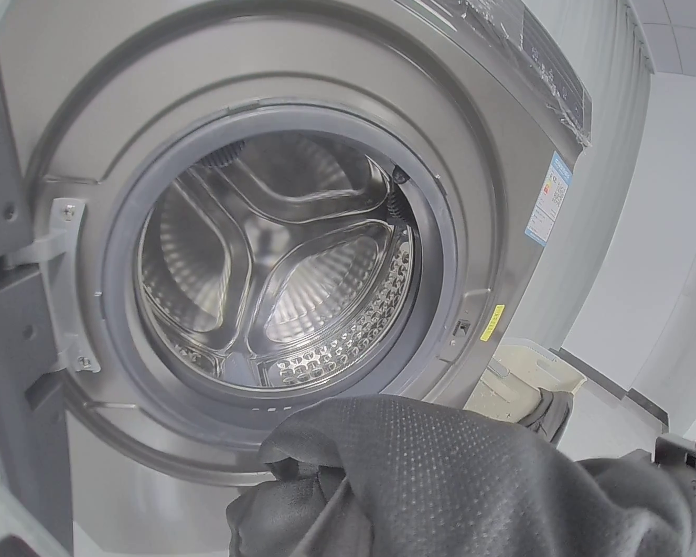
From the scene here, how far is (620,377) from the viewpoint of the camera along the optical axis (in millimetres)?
1381

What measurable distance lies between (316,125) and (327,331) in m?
0.47

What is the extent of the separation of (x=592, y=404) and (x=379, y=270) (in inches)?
69.25

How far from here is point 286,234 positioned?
0.48 metres

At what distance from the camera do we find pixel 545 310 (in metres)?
1.52

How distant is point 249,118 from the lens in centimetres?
16.0

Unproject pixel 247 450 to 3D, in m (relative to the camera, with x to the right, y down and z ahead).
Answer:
(-0.112, 0.178, 0.247)

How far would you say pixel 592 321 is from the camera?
1.64 m

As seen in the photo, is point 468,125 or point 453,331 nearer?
point 468,125

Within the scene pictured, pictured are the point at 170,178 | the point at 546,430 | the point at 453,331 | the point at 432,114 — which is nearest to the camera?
the point at 170,178

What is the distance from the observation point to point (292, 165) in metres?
0.46

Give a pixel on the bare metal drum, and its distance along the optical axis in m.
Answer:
[274, 276], 0.499 m

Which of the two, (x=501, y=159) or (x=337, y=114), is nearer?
(x=337, y=114)

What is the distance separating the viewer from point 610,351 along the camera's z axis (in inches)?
58.50

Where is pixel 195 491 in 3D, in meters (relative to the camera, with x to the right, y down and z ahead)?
(-0.184, 0.233, 0.233)

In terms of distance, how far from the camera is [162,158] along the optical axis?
0.15m

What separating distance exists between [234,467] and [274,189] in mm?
404

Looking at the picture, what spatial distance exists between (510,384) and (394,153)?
554 millimetres
